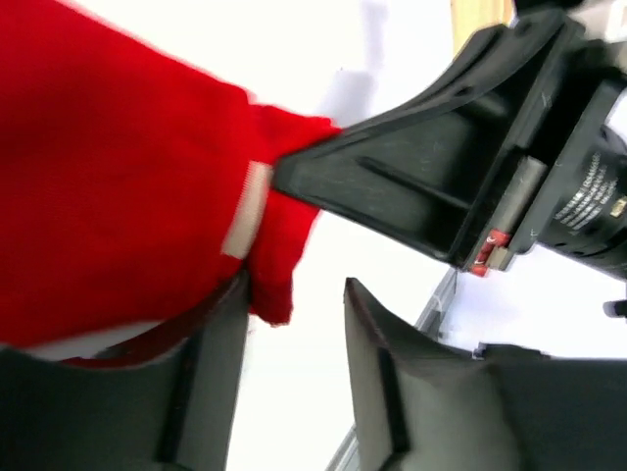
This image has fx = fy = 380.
> Which is farther from the spot the photo was taken from, the point at <502, 137> or the point at <116, 20>?
The point at <502, 137>.
> Out of the point at <118, 217> and the point at <189, 36>, which one is the farther away?
The point at <189, 36>.
> What distance is the point at <286, 133> from the camera at?
14.7 centimeters.
> Please tell me the depth of the point at <512, 57> as seen from the camera.
13.8 centimeters.
